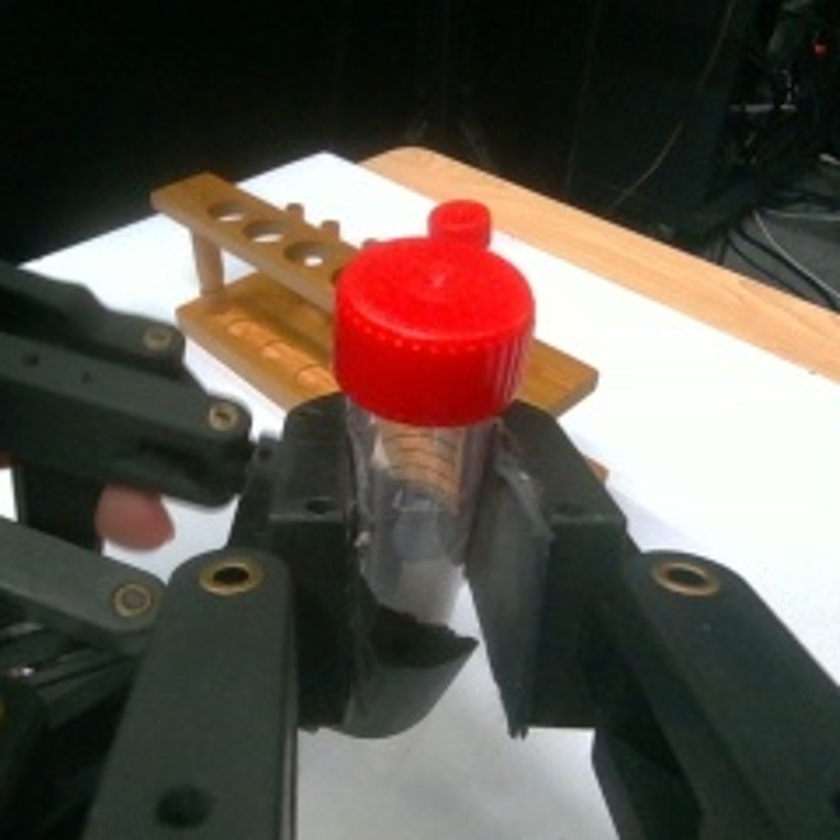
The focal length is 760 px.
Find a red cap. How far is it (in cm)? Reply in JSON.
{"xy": [435, 306], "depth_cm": 6.3}
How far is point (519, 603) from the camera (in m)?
0.077
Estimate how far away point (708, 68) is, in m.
1.309
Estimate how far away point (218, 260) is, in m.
0.408
